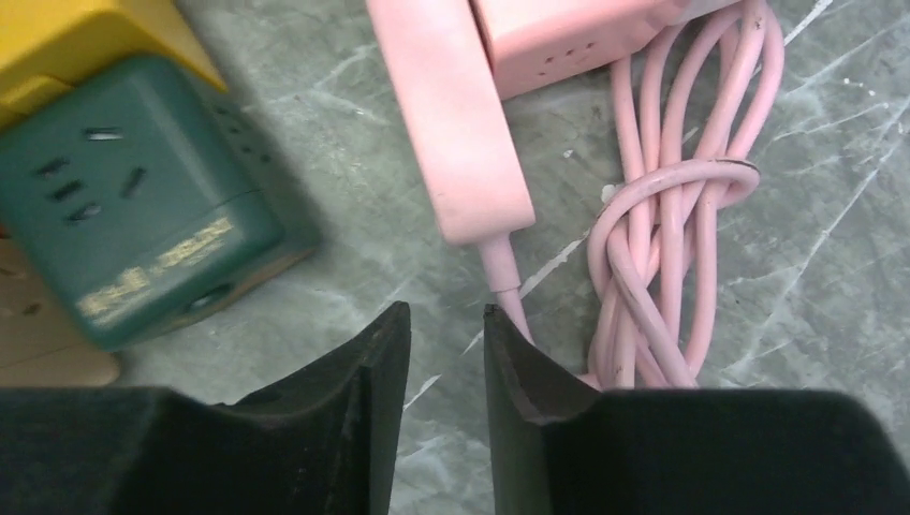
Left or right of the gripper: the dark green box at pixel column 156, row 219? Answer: left
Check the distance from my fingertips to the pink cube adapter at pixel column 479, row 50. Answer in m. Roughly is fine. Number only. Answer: 0.08
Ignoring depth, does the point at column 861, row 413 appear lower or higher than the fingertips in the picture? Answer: lower
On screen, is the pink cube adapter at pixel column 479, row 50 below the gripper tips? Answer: no
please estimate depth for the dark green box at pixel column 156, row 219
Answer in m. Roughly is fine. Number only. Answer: 0.12
